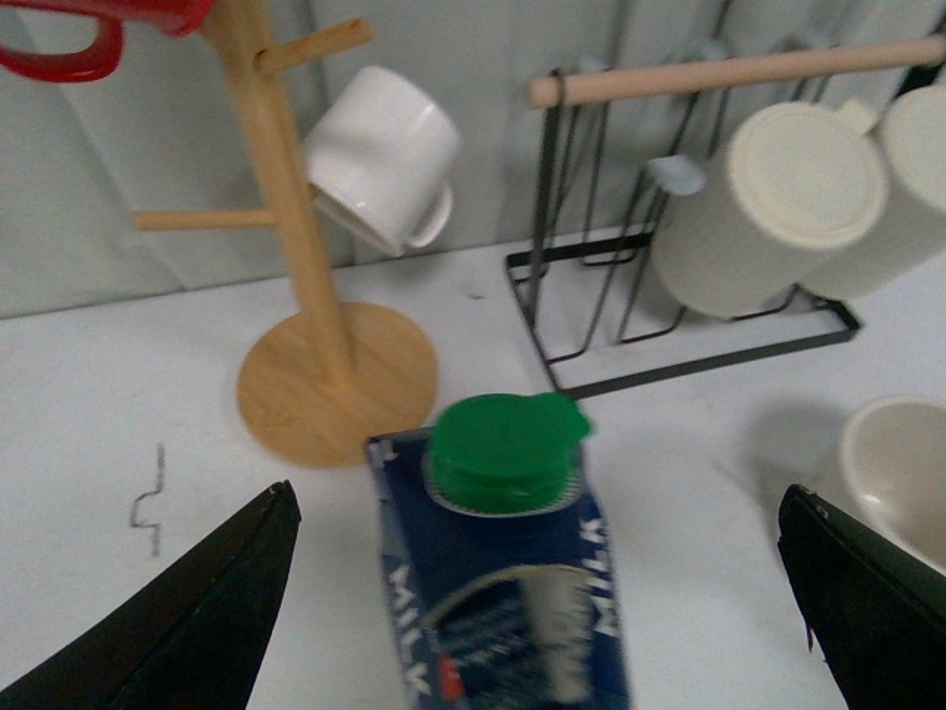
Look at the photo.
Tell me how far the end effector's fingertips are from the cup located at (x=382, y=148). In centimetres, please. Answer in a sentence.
The distance separating the cup located at (x=382, y=148) from the fingertips is 21.6 centimeters.
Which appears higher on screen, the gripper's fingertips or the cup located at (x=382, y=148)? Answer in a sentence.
The cup located at (x=382, y=148) is higher in the 2D image.
